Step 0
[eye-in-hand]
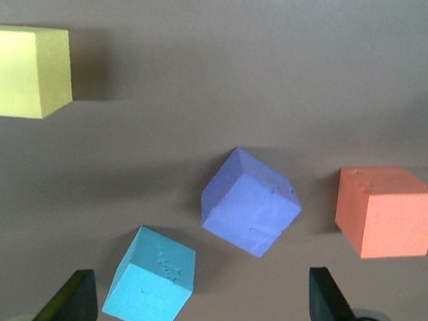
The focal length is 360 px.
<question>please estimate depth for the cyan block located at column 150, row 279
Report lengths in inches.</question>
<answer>I'd estimate 12.5 inches.</answer>
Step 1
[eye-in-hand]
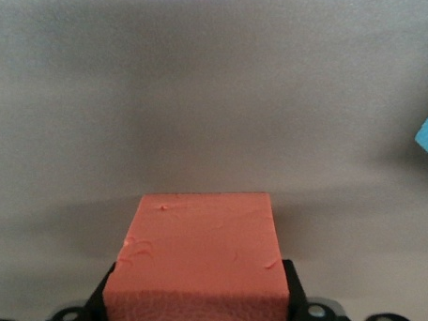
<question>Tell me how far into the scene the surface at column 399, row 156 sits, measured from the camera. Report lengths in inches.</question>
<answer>About 6.1 inches.</answer>
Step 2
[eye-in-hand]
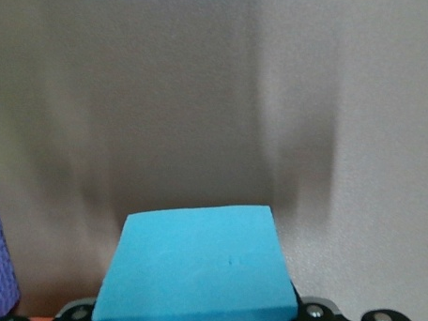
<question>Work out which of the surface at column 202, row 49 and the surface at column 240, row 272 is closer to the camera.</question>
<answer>The surface at column 240, row 272.</answer>
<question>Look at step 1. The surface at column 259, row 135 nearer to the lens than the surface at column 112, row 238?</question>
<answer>Yes</answer>
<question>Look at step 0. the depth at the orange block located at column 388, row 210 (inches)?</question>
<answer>The camera is 11.6 inches from the orange block located at column 388, row 210.</answer>
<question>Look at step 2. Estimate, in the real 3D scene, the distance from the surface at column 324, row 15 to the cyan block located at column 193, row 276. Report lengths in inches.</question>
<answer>Around 4.3 inches, point to point.</answer>
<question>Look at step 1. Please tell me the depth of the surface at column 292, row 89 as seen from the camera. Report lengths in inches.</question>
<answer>I'd estimate 5.7 inches.</answer>
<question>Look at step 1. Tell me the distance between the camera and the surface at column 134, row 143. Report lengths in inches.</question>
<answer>6.3 inches from the camera.</answer>
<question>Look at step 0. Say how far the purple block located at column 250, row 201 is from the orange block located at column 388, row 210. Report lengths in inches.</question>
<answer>They're about 4.5 inches apart.</answer>
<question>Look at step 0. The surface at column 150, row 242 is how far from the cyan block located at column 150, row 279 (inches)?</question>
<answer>They're about 1.6 inches apart.</answer>
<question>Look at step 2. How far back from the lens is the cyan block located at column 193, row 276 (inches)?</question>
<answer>It's 4.6 inches away.</answer>
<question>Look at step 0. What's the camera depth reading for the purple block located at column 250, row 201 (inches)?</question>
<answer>It's 11.5 inches away.</answer>
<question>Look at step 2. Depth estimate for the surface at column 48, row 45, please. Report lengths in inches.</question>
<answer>5.9 inches, roughly.</answer>
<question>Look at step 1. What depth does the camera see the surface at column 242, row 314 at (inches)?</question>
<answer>Somewhere near 4.6 inches.</answer>
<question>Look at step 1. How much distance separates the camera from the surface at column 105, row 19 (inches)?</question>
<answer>The depth is 5.4 inches.</answer>
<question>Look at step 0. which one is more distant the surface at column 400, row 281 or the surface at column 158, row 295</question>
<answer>Farther: the surface at column 400, row 281</answer>
